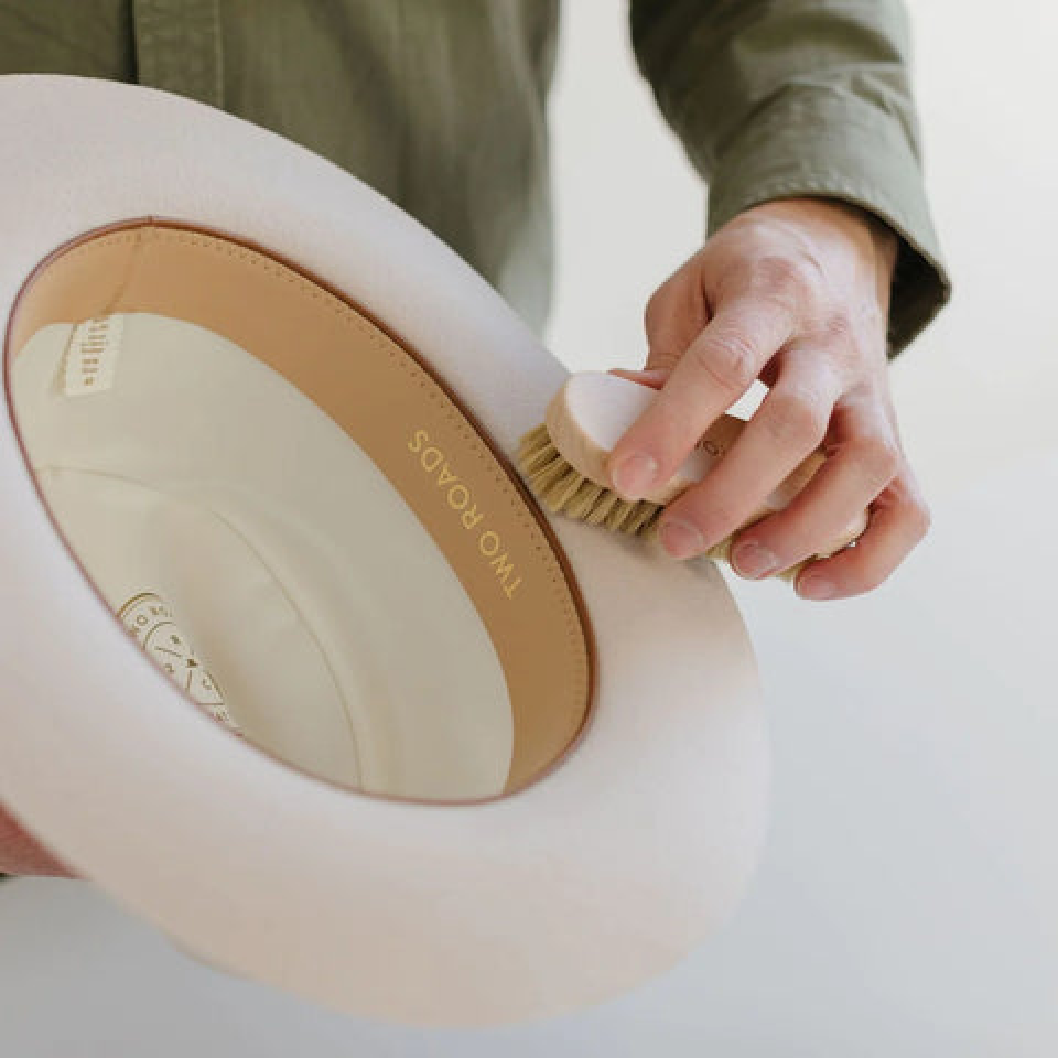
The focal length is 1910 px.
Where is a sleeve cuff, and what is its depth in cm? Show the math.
Position in the image: (849, 175)
Opposite edges: (757, 115), (951, 283)
Apparent span = √((951 − 757)² + (283 − 115)²) = 257 px
Physical span ≈ 8.5 cm
Depth = focal length × physical span ÷ apparent span = 1910 × 8.5 ÷ 257 = 63.2 cm
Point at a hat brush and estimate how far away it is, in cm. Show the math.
Position in the image: (598, 433)
Opposite edges: (527, 433), (862, 530)
Apparent span = √((862 − 527)² + (530 − 433)²) = 349 px
Physical span ≈ 9.6 cm
Depth = focal length × physical span ÷ apparent span = 1910 × 9.6 ÷ 349 = 52.5 cm
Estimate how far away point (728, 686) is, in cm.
51.2
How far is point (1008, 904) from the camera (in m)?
0.72
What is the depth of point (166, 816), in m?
0.43
